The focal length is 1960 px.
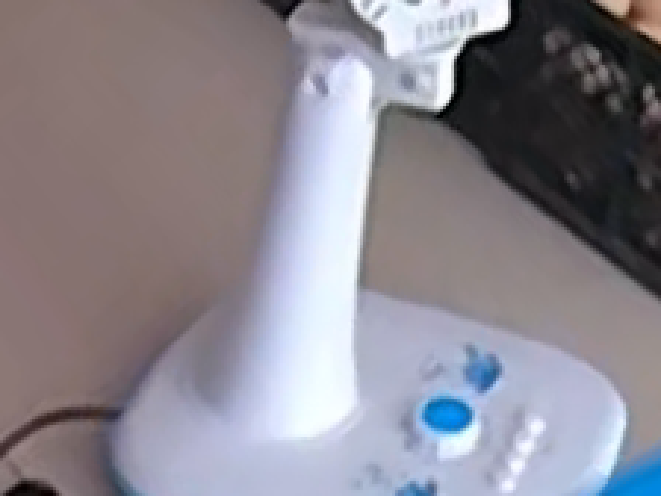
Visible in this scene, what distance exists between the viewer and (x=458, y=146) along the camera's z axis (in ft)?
5.012

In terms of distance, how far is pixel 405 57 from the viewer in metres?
1.013

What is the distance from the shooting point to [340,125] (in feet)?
3.501

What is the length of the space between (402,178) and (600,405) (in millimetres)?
399

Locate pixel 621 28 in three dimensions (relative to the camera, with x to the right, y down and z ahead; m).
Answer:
(0.203, -0.154, 1.353)

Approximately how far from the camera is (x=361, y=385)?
1207mm

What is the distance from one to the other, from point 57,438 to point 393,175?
0.459 m

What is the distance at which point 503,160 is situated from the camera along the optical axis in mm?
1487

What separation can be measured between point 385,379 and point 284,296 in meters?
0.111

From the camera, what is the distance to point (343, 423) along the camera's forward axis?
118.7cm

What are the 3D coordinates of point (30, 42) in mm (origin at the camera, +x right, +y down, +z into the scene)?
(-296, -204, 1974)

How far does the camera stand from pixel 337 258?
112.9 centimetres

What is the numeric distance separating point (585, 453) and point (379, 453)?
0.405 ft

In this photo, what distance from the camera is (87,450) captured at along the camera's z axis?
119.5 cm

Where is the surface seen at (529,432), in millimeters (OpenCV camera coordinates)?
(120, 111, 1182)

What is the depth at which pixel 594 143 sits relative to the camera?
4.518 ft
